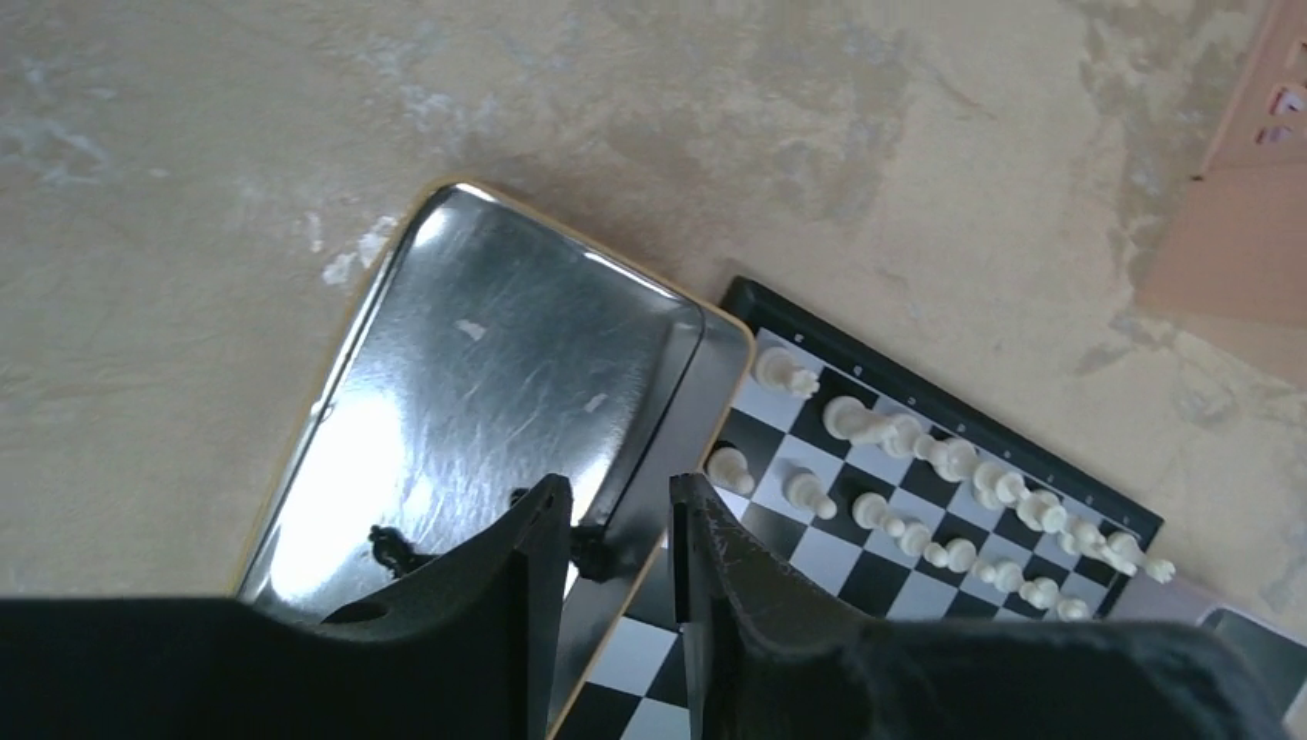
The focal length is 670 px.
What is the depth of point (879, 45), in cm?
26.0
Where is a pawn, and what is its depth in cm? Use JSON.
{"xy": [782, 376], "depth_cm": 25.4}
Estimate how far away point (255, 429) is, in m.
0.227
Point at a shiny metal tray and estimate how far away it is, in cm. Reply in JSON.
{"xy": [532, 363], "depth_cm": 24.7}
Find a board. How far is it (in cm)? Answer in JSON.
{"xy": [851, 558], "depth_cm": 29.3}
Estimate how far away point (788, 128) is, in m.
0.258
